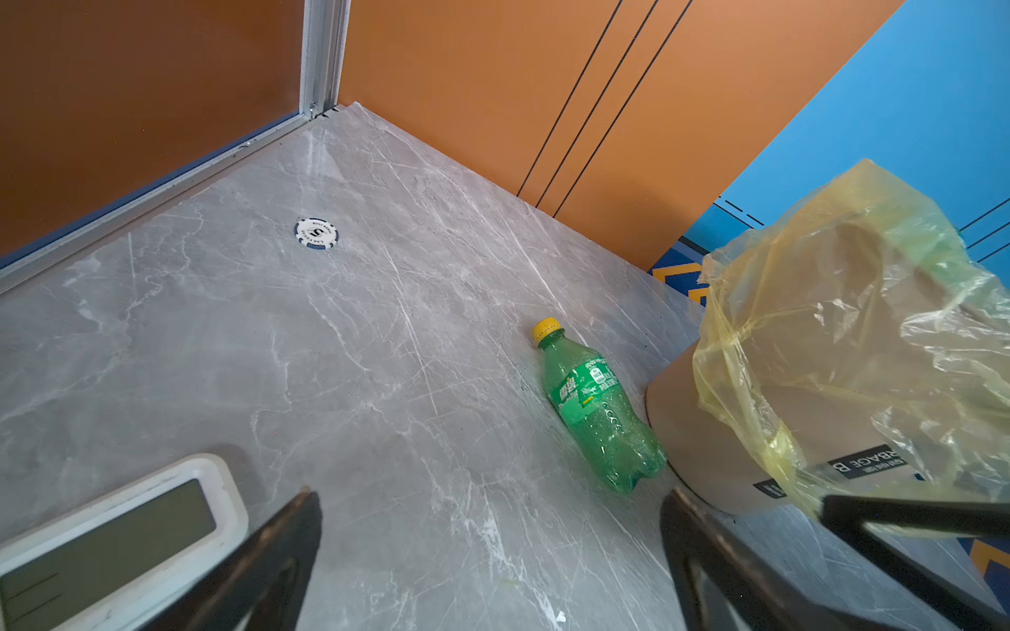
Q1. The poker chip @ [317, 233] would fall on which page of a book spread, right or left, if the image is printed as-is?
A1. Left.

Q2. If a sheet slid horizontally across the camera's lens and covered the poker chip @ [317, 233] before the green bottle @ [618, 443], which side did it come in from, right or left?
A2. Left.

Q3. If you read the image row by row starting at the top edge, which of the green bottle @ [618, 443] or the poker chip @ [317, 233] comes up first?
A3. The poker chip.

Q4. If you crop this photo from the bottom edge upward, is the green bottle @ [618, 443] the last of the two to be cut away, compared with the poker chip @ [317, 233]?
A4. No.

